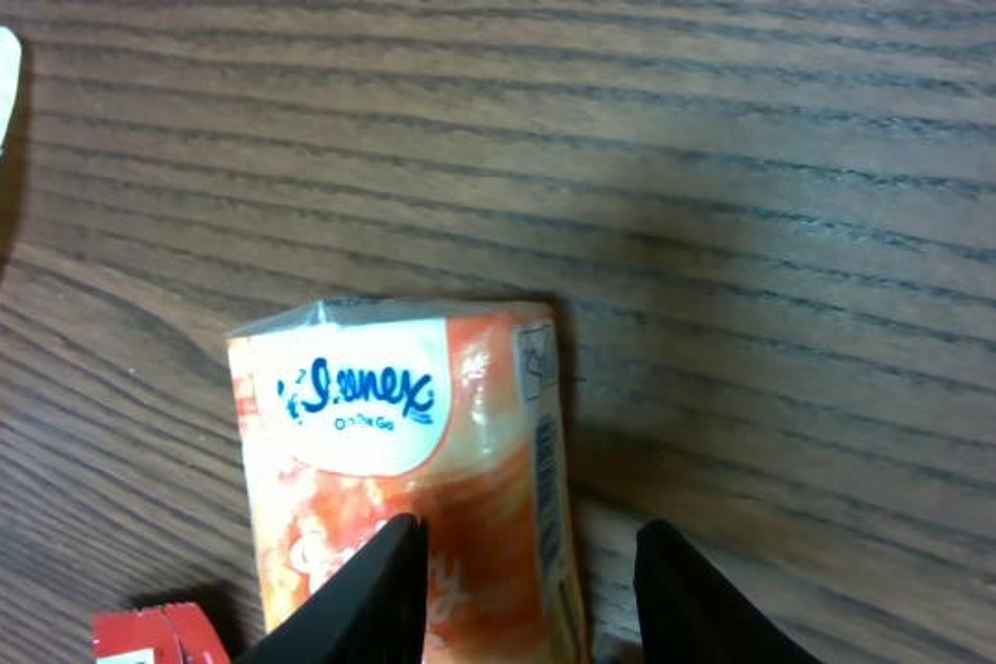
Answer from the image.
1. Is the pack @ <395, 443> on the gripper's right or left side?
Relative to the end effector, the pack @ <395, 443> falls on the left.
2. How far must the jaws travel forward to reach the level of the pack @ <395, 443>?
Only counting the approach direction, the pack @ <395, 443> is forward of the fingertip plane by 0.6 cm.
